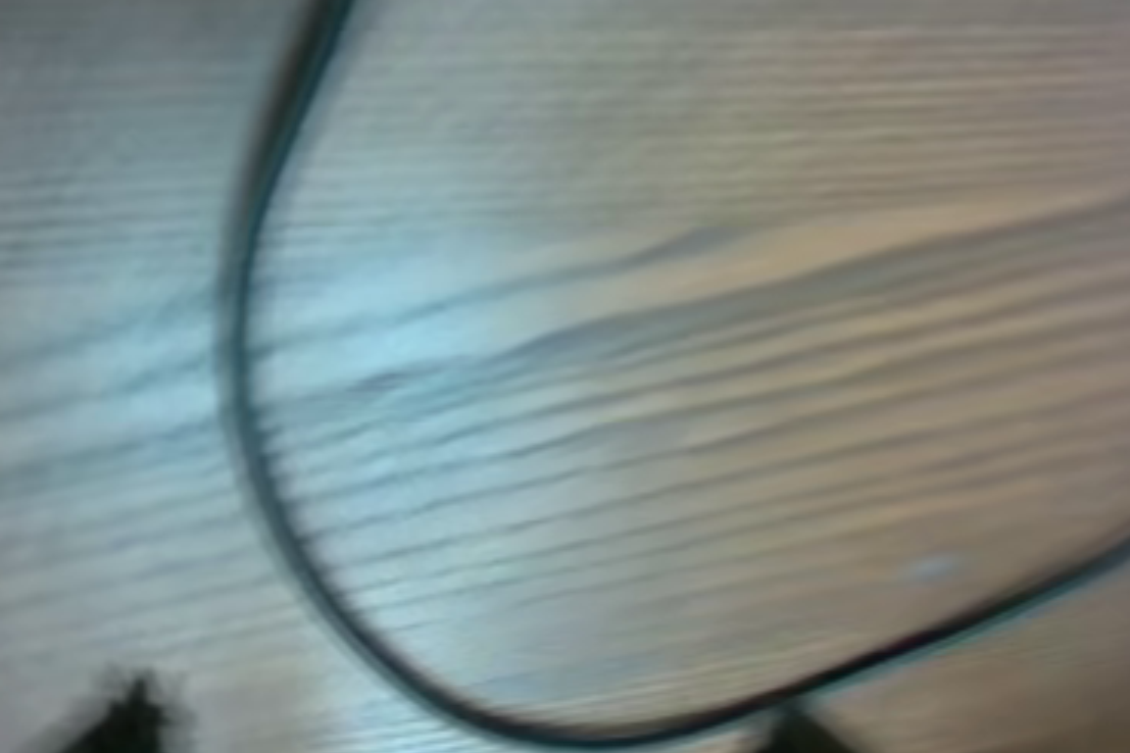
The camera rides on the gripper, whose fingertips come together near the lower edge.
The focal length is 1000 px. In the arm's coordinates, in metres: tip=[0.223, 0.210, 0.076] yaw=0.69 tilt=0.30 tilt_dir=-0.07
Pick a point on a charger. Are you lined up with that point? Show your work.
Charger: pixel (240, 359)
Where the gripper would land: (371, 292)
Gap right in the picture ≈ -0.022 m
Gap up in the picture ≈ -0.010 m
Picture right, in the arm's axes = (cos(yaw), sin(yaw)) = (cos(0.69), sin(0.69)) = (0.771, 0.637)
Picture up, in the arm's axes = (-sin(yaw), cos(yaw)) = (-0.637, 0.771)
Move = gap right * picture right + gap up * picture up = -0.022 * (0.771, 0.637) + (-0.010) * (-0.637, 0.771) = (-0.011, -0.022) m
Goal = tip + move = (0.223, 0.210) + (-0.011, -0.022) = (0.212, 0.188) m
Distance to move = sqrt((-0.011)^2 + (-0.022)^2) = 0.025 m
Lined up (within 0.02 m)? 0.025 >= 0.02, so no
